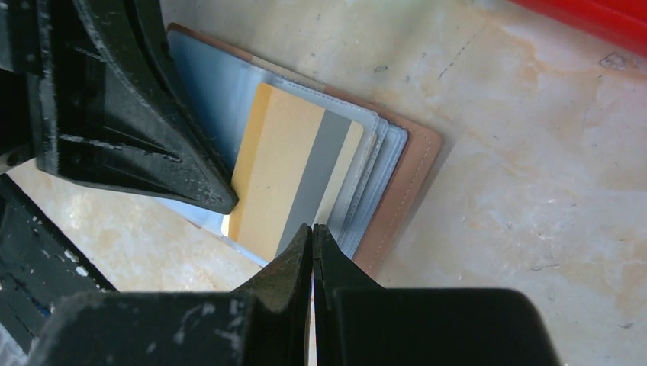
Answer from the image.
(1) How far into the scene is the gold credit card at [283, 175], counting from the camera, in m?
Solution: 0.158
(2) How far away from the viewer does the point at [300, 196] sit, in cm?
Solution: 15.8
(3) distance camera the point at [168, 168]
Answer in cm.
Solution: 15.8
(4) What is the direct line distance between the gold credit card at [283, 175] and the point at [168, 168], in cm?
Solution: 5.5
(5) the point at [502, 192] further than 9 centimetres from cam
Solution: Yep.
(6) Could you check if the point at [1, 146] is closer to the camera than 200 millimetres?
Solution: Yep.
